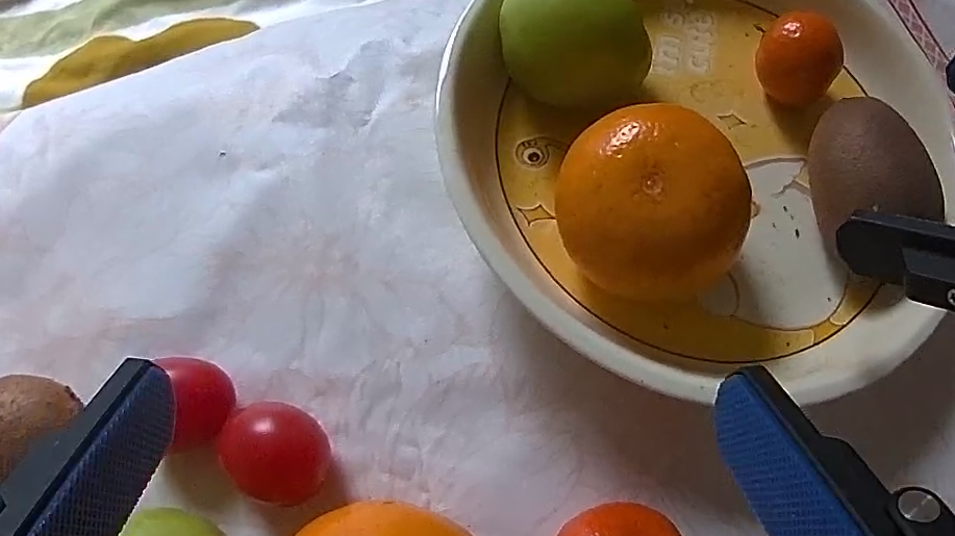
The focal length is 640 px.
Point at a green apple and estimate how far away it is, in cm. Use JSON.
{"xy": [574, 34], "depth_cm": 19.6}
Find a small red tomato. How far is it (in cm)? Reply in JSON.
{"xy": [273, 448], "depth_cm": 16.2}
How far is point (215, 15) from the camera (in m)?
0.533
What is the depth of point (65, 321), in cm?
20.8
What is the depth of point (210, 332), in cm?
20.4
